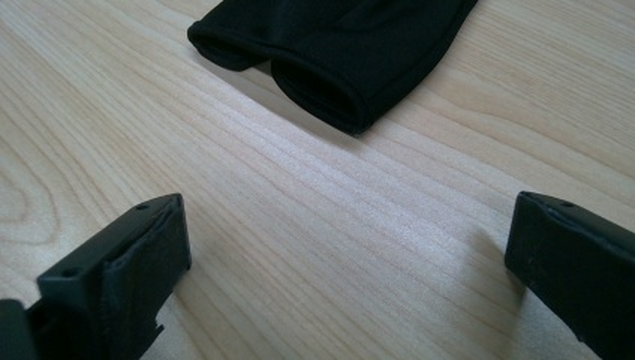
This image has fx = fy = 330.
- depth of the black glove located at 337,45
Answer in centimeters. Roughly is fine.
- The photo places the black glove located at 337,45 at a depth of 11 centimetres.
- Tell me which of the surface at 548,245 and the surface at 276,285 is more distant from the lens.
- Between the surface at 276,285 and the surface at 548,245, the one that lies farther from the camera is the surface at 276,285.
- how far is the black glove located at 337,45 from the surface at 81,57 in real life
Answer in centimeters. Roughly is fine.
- The segment joining the surface at 81,57 and the black glove located at 337,45 has a length of 11 centimetres.
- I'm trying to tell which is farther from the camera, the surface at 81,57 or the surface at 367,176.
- Between the surface at 81,57 and the surface at 367,176, the greater distance from the camera belongs to the surface at 81,57.
